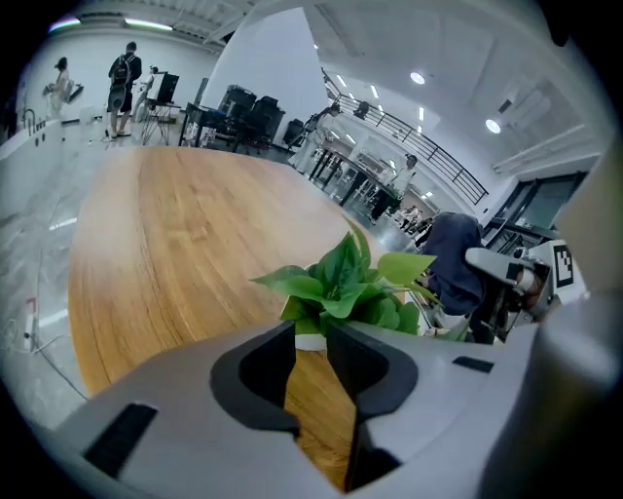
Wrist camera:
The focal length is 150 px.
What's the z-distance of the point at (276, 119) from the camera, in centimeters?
258.8 centimeters.
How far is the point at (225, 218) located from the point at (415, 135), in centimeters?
747.6 centimeters.
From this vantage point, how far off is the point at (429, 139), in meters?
4.080 meters.
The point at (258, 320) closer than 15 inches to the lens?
Yep.
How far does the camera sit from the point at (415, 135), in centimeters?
433.8 centimeters.
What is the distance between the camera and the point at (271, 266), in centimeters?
27.6 centimeters.
